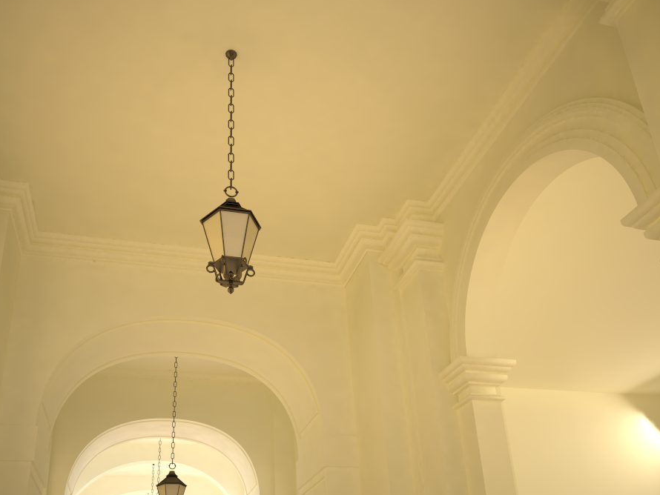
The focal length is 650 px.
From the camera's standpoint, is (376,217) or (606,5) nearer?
(606,5)

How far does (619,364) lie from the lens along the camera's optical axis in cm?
1418

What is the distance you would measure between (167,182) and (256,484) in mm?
7004

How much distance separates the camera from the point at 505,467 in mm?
6567

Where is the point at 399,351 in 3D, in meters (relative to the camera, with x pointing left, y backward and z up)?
(-0.89, -8.24, -1.33)

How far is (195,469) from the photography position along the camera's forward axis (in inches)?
671

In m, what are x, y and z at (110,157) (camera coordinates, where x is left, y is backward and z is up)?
(2.47, -7.54, 0.99)

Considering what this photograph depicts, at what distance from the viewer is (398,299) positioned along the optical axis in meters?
8.50

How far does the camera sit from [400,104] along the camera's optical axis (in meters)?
7.16

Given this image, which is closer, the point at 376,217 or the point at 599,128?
the point at 599,128

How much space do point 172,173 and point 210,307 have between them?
2018 mm

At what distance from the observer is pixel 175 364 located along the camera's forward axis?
12.5m

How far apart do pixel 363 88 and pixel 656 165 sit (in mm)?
3039

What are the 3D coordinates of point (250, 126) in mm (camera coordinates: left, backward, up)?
(856, -7279, 1270)

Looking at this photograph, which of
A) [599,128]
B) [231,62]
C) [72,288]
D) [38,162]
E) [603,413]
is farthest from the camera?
[603,413]

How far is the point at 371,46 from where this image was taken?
6.52 metres

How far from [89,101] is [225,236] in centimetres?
266

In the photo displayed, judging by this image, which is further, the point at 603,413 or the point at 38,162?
the point at 603,413

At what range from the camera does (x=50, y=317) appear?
822cm

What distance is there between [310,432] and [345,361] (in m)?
1.15

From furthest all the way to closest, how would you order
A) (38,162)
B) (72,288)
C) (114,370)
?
(114,370) > (72,288) > (38,162)

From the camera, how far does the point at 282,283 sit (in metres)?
9.50

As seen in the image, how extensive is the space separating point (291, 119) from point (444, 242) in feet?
7.99
